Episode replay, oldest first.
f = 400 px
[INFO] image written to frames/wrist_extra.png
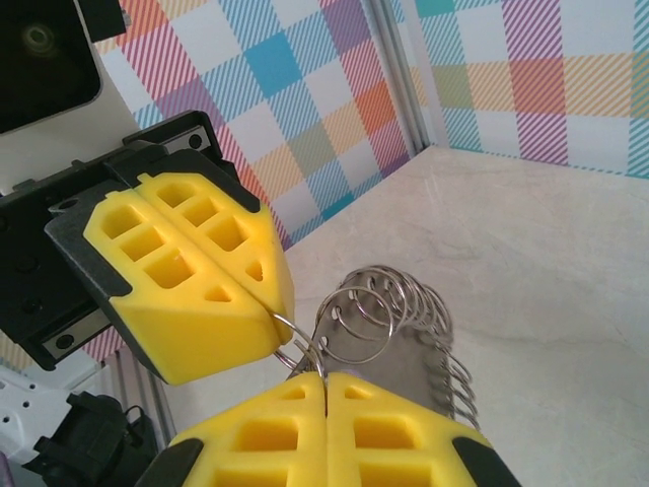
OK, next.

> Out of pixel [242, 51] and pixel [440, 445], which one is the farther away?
pixel [242, 51]
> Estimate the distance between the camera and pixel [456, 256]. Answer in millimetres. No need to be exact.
around 578 mm
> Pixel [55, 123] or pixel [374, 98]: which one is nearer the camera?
pixel [55, 123]
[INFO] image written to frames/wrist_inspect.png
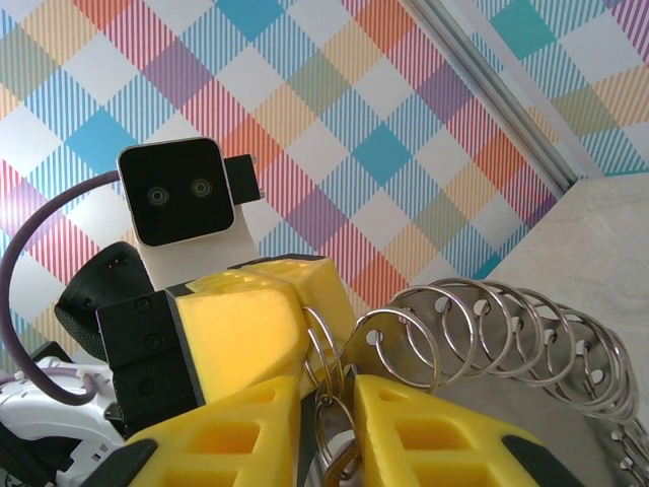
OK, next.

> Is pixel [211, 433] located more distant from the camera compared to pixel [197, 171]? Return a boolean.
false
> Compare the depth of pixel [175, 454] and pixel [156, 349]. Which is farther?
pixel [156, 349]
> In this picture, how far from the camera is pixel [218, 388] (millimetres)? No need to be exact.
around 97 mm
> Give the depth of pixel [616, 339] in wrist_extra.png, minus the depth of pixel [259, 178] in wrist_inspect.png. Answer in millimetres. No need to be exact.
-323 mm
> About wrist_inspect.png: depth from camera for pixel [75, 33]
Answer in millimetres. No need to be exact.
around 654 mm
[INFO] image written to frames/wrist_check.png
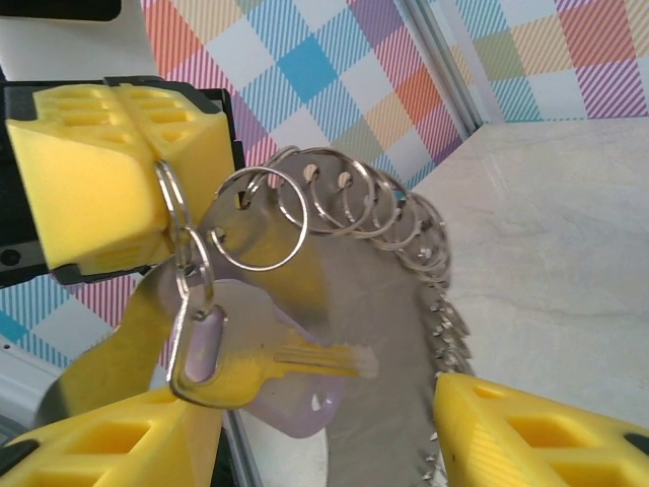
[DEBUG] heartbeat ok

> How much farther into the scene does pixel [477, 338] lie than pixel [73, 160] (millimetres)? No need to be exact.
around 359 mm
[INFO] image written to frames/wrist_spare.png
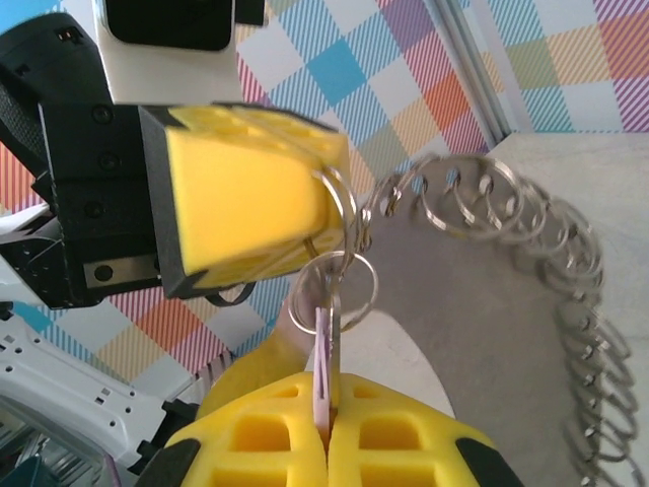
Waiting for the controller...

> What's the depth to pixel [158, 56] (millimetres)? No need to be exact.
around 139 mm
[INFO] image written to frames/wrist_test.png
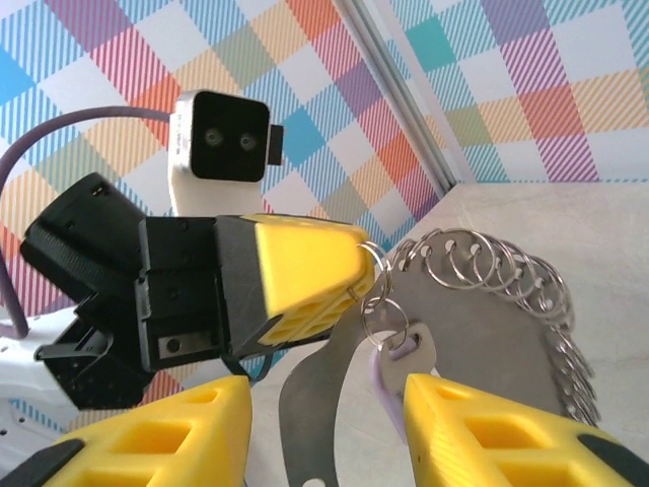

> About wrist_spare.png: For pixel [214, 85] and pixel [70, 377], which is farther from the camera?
pixel [70, 377]
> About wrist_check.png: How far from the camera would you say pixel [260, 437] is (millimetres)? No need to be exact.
around 523 mm
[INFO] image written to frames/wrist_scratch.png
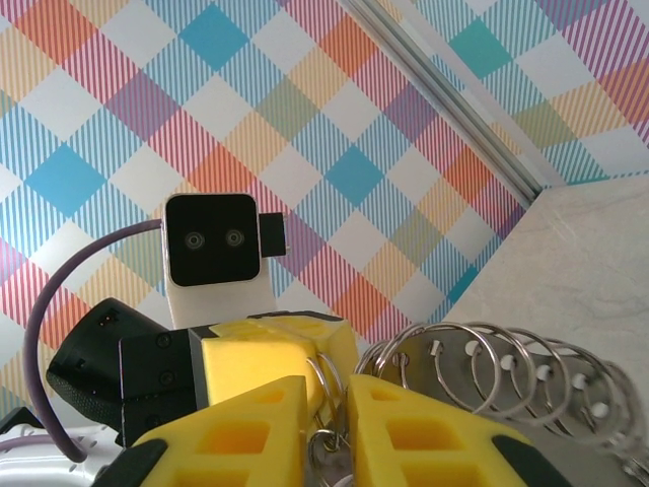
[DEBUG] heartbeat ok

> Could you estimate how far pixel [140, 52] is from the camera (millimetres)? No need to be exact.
around 667 mm
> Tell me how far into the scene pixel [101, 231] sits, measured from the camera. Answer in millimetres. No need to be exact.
around 657 mm
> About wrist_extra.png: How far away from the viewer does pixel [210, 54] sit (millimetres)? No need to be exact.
around 660 mm
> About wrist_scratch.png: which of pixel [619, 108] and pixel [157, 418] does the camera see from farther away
pixel [619, 108]
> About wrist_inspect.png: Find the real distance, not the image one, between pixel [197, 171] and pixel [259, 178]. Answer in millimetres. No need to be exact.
around 558 mm
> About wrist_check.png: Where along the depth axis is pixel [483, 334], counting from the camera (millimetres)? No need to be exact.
around 442 mm
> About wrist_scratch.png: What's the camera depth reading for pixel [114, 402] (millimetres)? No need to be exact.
around 214 mm
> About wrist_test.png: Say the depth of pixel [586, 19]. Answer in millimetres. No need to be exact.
around 518 mm
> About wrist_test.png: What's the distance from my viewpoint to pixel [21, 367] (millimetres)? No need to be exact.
around 276 mm
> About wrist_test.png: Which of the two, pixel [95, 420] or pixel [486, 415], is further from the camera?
pixel [95, 420]
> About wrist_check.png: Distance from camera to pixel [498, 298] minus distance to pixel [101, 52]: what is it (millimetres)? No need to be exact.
around 325 mm
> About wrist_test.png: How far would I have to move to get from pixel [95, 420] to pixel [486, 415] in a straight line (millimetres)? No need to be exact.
around 786 mm
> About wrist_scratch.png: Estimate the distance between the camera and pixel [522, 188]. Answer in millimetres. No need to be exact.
around 828 mm
